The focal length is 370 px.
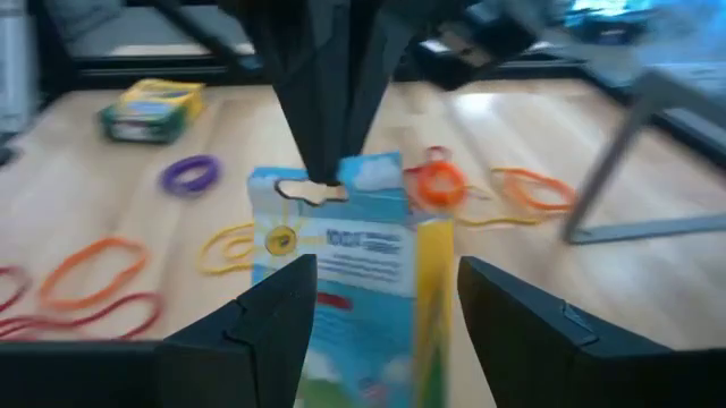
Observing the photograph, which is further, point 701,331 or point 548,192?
point 548,192

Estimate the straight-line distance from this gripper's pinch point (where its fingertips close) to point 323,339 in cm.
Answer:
3.0

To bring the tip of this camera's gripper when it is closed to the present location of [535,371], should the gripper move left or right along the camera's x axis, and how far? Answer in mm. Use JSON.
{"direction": "right", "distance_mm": 22}

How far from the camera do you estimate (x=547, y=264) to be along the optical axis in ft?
0.90

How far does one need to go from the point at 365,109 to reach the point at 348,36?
22mm

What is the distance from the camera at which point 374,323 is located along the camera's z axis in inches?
4.05

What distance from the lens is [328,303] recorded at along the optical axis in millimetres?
109

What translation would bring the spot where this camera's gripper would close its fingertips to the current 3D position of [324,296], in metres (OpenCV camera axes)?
(-0.021, 0.008, 0.000)

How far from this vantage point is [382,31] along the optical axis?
0.381 ft

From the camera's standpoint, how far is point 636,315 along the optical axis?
24.1 cm

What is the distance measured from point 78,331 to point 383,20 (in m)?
0.25

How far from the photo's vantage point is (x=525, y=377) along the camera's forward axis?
0.235ft

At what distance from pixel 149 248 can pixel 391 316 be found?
23.8 centimetres

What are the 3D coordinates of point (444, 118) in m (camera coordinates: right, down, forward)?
(0.103, -0.107, 0.447)

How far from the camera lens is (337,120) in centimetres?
10.7

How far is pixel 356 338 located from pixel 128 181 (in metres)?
0.31

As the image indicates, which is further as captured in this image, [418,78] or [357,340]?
[418,78]

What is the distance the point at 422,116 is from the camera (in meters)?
0.45

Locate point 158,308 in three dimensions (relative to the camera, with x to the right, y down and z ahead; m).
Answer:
(-0.129, 0.066, 0.233)

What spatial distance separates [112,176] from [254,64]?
0.24 metres

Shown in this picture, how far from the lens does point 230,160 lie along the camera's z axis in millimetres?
363

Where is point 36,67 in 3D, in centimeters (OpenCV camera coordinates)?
(-38.3, -16.5, 43.1)

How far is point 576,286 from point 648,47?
14.209 feet

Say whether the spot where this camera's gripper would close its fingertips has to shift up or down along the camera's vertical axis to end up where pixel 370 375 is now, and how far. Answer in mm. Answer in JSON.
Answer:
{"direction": "down", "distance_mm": 30}

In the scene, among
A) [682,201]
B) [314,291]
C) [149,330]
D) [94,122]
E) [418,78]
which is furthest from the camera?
[418,78]

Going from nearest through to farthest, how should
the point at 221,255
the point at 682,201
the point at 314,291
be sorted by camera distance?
1. the point at 314,291
2. the point at 221,255
3. the point at 682,201

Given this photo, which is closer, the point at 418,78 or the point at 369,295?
the point at 369,295
